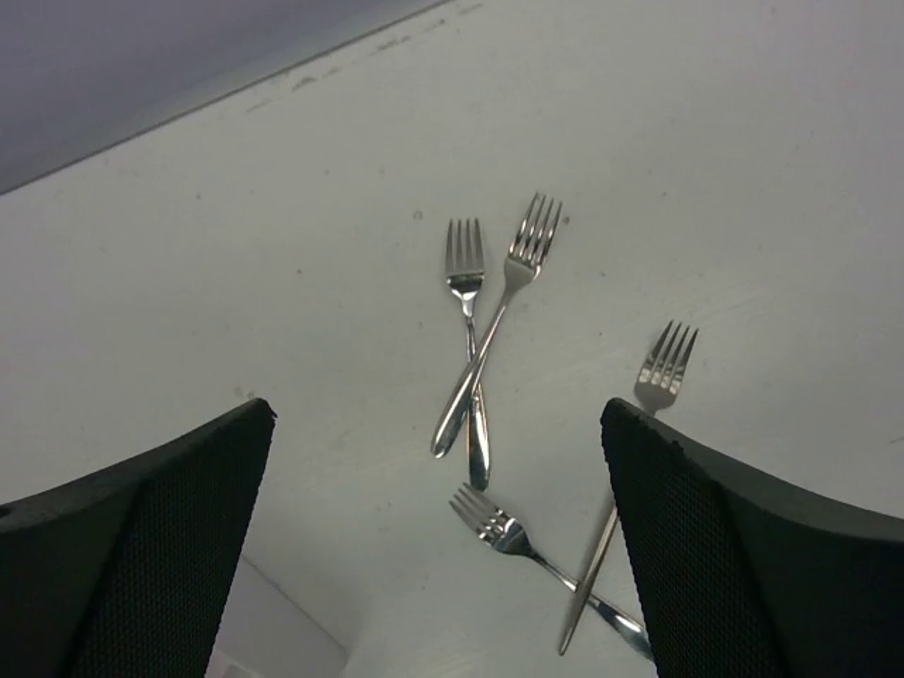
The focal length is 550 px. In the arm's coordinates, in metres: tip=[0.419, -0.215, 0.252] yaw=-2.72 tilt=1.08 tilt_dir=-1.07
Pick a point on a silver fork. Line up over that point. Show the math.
Silver fork: pixel (462, 239)
Where the gripper would land: (491, 458)
Offset right in the picture ≈ -0.018 m
Offset up in the picture ≈ 0.155 m
Picture right, in the arm's axes = (cos(yaw), sin(yaw)) = (cos(-2.72), sin(-2.72)) = (-0.912, -0.409)
Picture up, in the arm's axes = (-sin(yaw), cos(yaw)) = (0.409, -0.912)
Move = offset right · picture right + offset up · picture up = -0.018 · (-0.912, -0.409) + 0.155 · (0.409, -0.912) = (0.080, -0.134) m
Target = tip + move = (0.419, -0.215) + (0.080, -0.134) = (0.499, -0.349) m
Distance to move = √(0.080² + (-0.134)²) = 0.156 m
Lined up already (within 0.02 m)? 0.156 ≥ 0.02, so no
